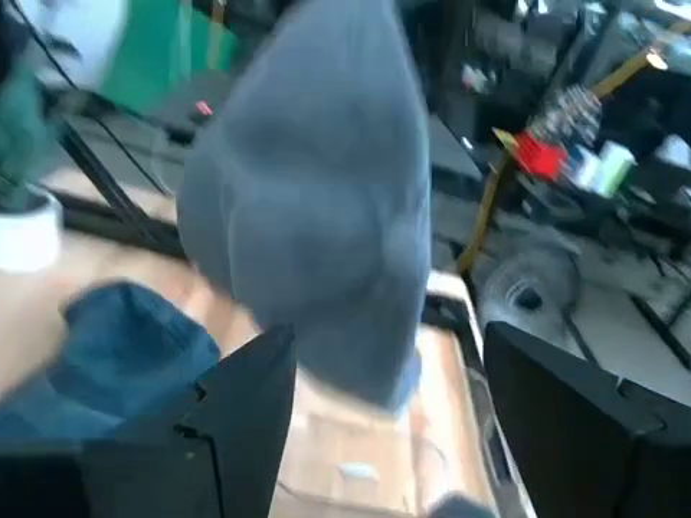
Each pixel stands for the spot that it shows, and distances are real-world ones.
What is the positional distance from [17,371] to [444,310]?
58.9 cm

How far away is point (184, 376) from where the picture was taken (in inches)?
17.54

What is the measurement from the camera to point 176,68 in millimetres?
3141

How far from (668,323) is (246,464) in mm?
3779

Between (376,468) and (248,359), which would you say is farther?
(376,468)

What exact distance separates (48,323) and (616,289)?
3739 mm

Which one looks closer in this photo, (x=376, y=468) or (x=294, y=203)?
(x=294, y=203)

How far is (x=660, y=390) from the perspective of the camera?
7.990 feet

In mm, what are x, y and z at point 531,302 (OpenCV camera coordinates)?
(870, 204, 2152)

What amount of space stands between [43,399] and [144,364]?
0.087m

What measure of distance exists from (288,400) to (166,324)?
1.460 feet

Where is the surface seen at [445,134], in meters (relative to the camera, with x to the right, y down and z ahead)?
(0.309, -0.384, 1.432)

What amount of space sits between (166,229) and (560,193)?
2.378 meters

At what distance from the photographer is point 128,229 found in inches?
28.49

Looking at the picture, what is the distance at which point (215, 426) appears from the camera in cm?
6.1

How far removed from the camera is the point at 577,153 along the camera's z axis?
7.985ft

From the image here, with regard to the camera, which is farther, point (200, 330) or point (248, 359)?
point (200, 330)

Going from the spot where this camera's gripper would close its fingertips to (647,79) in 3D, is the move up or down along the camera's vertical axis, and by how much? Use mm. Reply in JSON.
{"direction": "up", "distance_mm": 1297}

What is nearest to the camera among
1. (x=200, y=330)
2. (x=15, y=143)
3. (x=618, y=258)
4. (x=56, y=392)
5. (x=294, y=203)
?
(x=294, y=203)

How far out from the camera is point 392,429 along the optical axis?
0.552 metres

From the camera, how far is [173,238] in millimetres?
741

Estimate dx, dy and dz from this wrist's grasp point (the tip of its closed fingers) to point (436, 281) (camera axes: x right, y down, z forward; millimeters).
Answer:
(164, 24, 788)

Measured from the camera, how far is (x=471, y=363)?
2.288ft

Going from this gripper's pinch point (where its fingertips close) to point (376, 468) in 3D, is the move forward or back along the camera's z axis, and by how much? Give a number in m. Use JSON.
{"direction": "forward", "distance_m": 0.389}

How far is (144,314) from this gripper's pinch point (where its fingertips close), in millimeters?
474

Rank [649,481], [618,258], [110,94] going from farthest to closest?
[618,258] > [110,94] > [649,481]

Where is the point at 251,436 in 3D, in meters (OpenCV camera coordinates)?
(-0.015, 0.027, 0.072)
